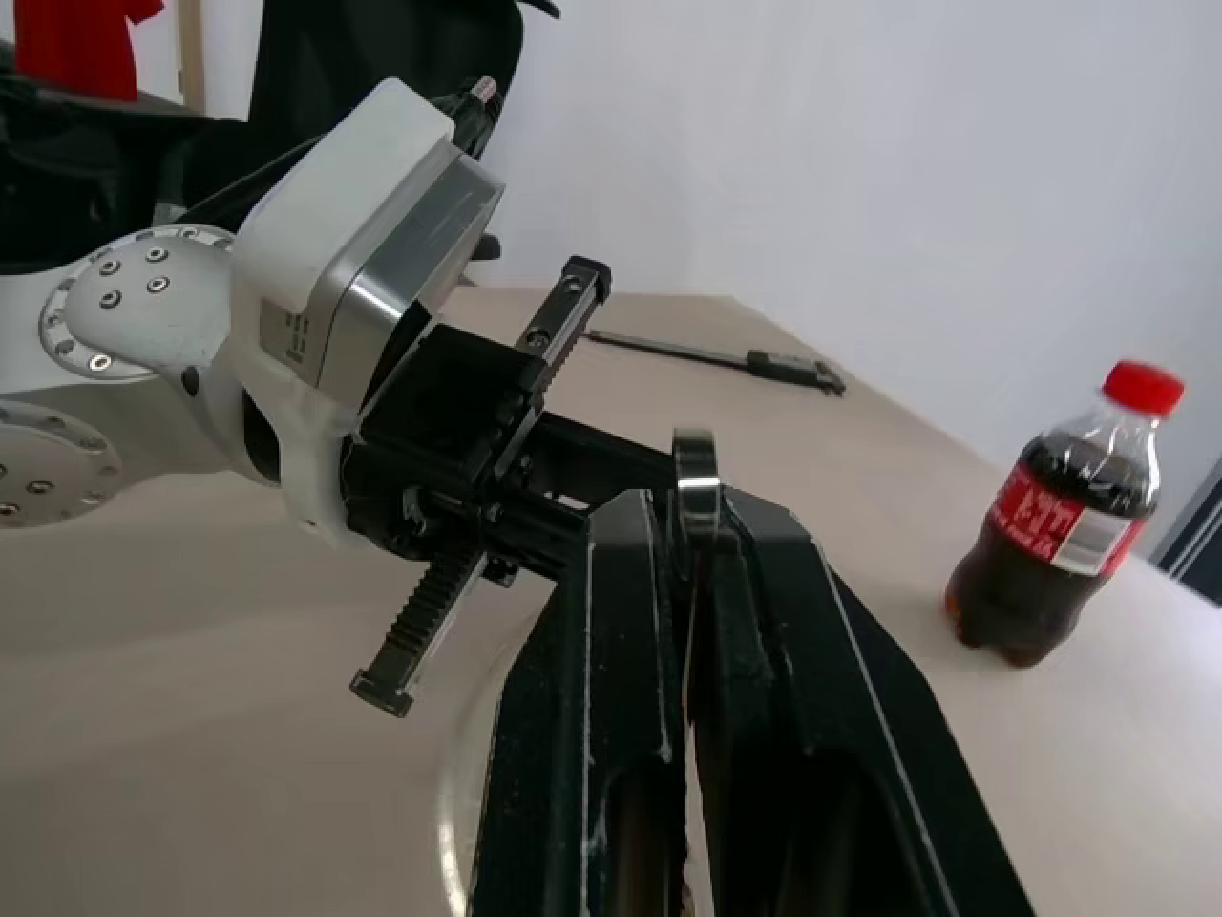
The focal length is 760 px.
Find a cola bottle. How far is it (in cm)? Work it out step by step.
Position in the image: (1075, 501)
Edges: (993, 646), (1152, 368)
Size in pixels = √((1152 - 993)² + (646 - 368)²) = 320 px
True size ≈ 14.6 cm
Distance = focal length × true size / size in pixels = 760 × 14.6 / 320 = 34.7 cm
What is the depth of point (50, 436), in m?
0.194
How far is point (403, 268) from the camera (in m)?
0.126
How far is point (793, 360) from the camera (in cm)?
65.6
